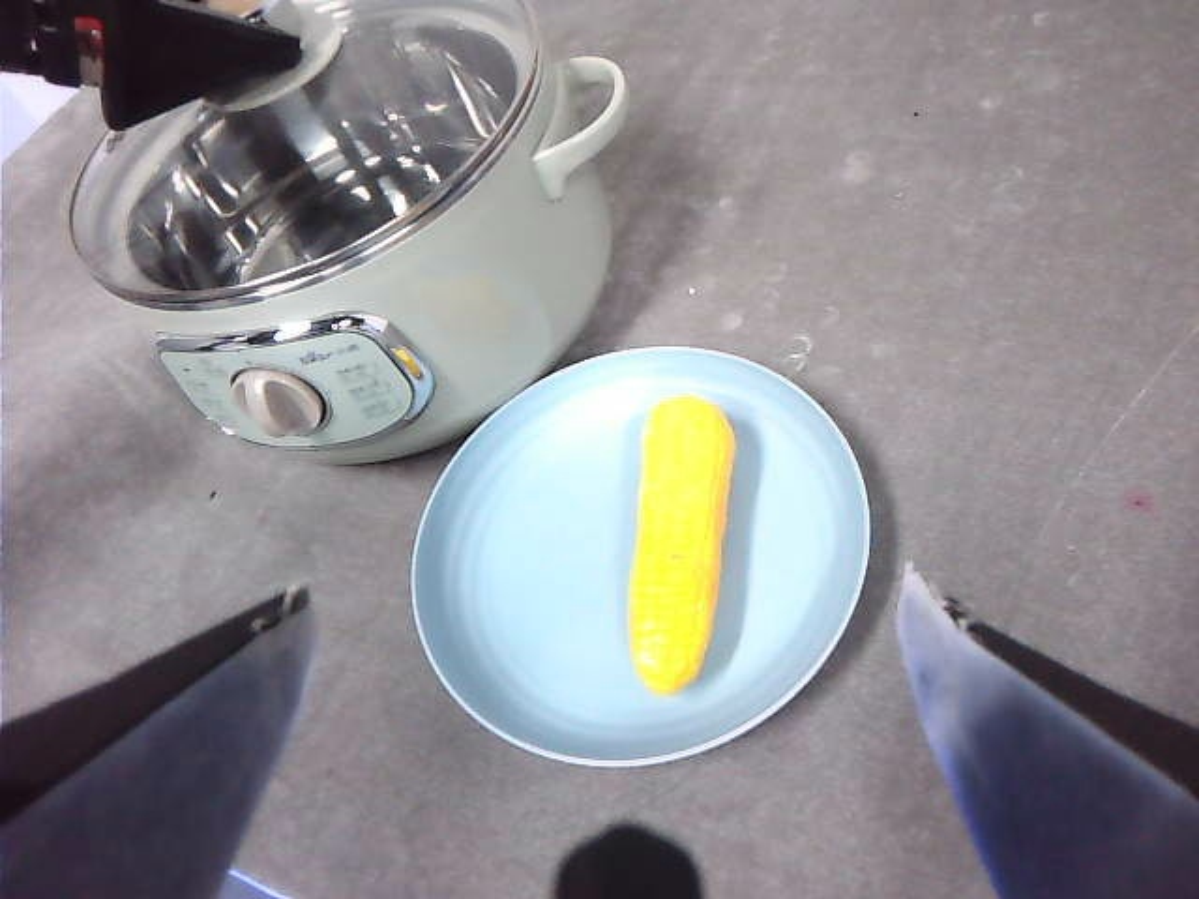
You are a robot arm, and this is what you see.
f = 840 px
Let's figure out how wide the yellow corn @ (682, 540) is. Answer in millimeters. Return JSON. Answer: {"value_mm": 35}
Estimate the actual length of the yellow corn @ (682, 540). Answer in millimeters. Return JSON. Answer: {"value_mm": 129}
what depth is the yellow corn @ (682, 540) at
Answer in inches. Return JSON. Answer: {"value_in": 13.3}
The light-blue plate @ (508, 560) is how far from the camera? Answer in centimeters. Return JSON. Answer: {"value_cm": 39.2}
